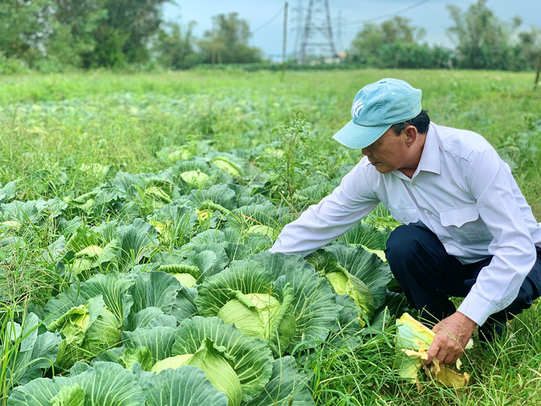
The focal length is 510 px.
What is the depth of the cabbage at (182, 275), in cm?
235.7
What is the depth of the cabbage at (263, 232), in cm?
291.8
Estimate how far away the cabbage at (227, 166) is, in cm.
421.1
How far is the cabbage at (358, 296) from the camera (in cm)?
240.8
